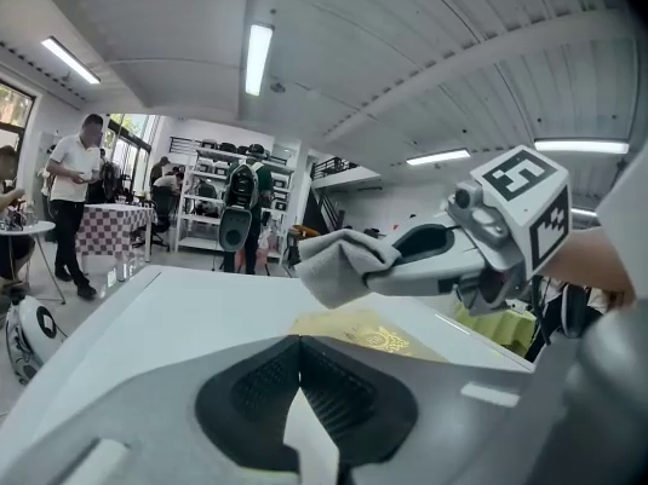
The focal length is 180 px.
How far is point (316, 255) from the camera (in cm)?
16.3
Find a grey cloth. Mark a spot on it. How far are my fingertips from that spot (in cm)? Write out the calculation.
Where the fingertips would meet: at (311, 330), depth ≈ 11.0 cm
Grey cloth: at (338, 260), depth ≈ 15.4 cm
Forward = object depth − fingertip depth = 15.4 − 11.0 = 4.4 cm
Right of the fingertips ≈ 2.6 cm
Down from the fingertips ≈ -4.1 cm
Total distance = √(forward² + right² + down²) = √(4.4² + 2.6² + (-4.1)²) = 6.6 cm
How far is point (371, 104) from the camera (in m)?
2.302
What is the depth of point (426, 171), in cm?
395.2
